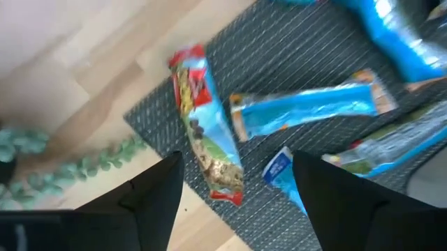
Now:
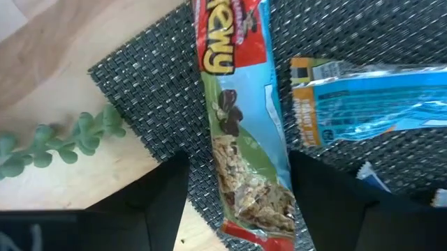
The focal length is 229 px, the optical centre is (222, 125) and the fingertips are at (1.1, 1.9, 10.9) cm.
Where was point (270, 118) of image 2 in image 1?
[220, 128]
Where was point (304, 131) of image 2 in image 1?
[240, 133]
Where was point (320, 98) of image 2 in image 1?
[244, 115]
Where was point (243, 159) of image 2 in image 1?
[208, 151]
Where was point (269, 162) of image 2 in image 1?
[222, 151]
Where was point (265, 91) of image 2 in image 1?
[216, 116]
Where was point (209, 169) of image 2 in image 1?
[194, 163]
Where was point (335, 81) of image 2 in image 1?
[250, 106]
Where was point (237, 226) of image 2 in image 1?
[218, 193]
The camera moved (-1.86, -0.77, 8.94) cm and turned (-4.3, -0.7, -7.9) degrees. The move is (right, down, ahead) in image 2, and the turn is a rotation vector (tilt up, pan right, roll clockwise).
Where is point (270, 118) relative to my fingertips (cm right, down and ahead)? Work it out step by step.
Match in image 1: (220, 128)
Lens distortion: small
Corrected for the turn = (220, 128) rotated by (4.3, 0.7, 7.9) degrees = (224, 111)
Shift in x = 224 - 270 = -46 px
Pixels from centre = 224 - 222 = 2 px
Depth = (focal length × move right - pixels from centre × move ahead) / shift = (229 × (-1.86) - 2 × 8.94) / (-46) = (-425.94 - 17.88) / (-46) = -443.82 / (-46) = 9.6 cm
Right of the camera = (x - centre x) × depth / focal length = (270 - 222) × 9.6 / 229 = 2.0 cm
Down from the camera = (y - centre y) × depth / focal length = (118 - 125) × 9.6 / 229 = -0.3 cm
From the fingertips = (right, down, depth) - fingertips = (2.0, -0.3, 9.6) - (1.1, 1.9, 10.9) = (0.9, -2.2, -1.3) cm
Would the fingertips close on that exact spot? no
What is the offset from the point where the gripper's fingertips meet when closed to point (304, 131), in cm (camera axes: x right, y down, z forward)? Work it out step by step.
Match in image 1: (240, 133)
Lens distortion: small
Corrected for the turn = (240, 133) rotated by (4.3, 0.7, 7.9) degrees = (243, 118)
Shift in x = 243 - 304 = -61 px
Pixels from centre = 243 - 222 = 21 px
Depth = (focal length × move right - pixels from centre × move ahead) / shift = (229 × (-1.86) - 21 × 8.94) / (-61) = (-425.94 - 187.74) / (-61) = -613.68 / (-61) = 10.1 cm
Right of the camera = (x - centre x) × depth / focal length = (304 - 222) × 10.1 / 229 = 3.6 cm
Down from the camera = (y - centre y) × depth / focal length = (131 - 125) × 10.1 / 229 = 0.3 cm
From the fingertips = (right, down, depth) - fingertips = (3.6, 0.3, 10.1) - (1.1, 1.9, 10.9) = (2.5, -1.6, -0.8) cm
Would the fingertips close on that exact spot? maybe
